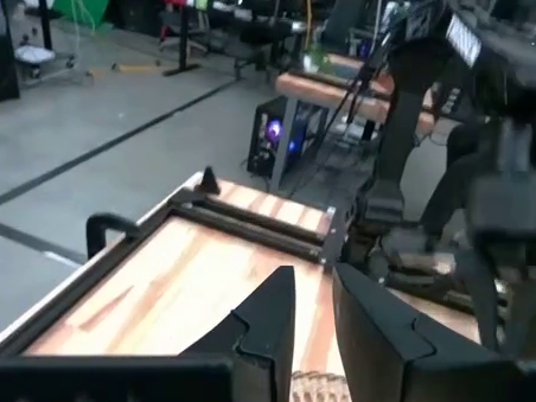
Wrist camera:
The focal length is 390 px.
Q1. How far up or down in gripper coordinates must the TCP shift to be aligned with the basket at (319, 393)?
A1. down by 33 centimetres

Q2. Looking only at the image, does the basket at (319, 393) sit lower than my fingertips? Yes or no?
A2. yes

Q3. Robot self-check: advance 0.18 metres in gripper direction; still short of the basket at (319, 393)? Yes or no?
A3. yes

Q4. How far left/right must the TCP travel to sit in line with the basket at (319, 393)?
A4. right by 4 centimetres

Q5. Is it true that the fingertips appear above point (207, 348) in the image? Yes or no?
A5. yes

